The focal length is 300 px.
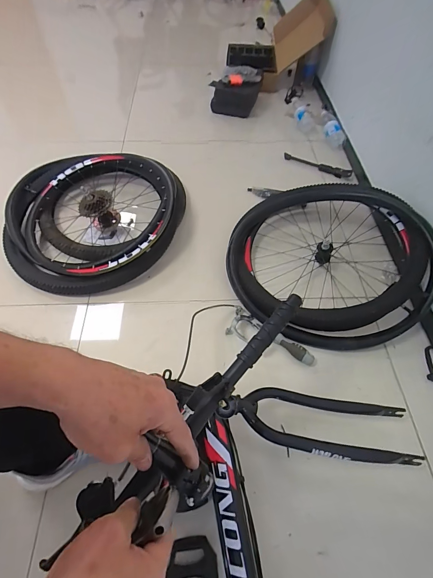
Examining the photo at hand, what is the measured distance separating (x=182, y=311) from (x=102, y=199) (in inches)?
16.62

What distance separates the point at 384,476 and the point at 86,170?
3.992ft

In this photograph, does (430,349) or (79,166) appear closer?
(430,349)

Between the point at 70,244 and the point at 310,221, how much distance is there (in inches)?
30.91

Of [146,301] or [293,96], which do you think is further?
[293,96]

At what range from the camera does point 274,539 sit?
0.575 m

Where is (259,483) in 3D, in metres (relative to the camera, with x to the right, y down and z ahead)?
(0.090, 0.403, 0.629)

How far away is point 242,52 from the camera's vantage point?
1.586 meters

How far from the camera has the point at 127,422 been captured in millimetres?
247

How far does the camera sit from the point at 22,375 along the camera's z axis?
8.70 inches

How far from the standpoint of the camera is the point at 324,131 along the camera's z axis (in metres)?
1.238

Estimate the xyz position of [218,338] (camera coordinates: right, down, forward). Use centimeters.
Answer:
(0.6, 12.7, 78.4)

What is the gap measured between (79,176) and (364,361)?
1078mm

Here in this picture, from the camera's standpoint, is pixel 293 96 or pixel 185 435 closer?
pixel 185 435

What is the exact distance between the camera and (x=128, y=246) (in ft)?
2.903

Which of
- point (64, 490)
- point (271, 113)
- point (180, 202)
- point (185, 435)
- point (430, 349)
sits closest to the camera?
point (185, 435)

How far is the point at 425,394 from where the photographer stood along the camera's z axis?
2.348 feet

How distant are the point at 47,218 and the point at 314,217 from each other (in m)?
0.891

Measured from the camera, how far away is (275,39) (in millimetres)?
1541

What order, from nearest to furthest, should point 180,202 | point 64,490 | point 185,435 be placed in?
point 185,435, point 64,490, point 180,202

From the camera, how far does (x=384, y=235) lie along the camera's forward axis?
2.786ft

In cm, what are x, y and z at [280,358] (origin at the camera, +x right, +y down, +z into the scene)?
(16.1, 17.5, 76.2)

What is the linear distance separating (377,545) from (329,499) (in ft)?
0.339
